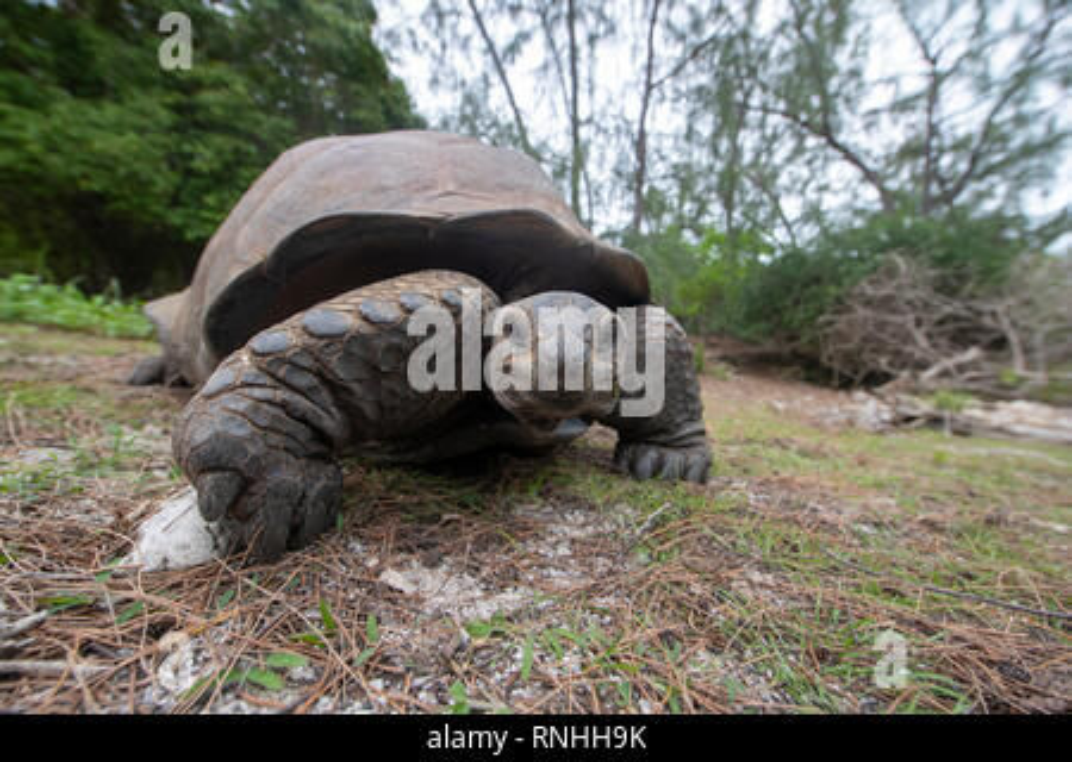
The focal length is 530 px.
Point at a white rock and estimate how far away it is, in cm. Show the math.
Location: (177, 536)
Opposite edges: (122, 560), (213, 525)
Apparent size = sqrt((213 - 122)^2 + (560 - 525)^2) = 97 px
Real size: about 9.1 cm
Depth = focal length * real size / apparent size = 530 * 9.1 / 97 = 49.7 cm
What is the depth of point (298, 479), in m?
0.494
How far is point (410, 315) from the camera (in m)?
0.527
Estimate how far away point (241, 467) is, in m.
0.457
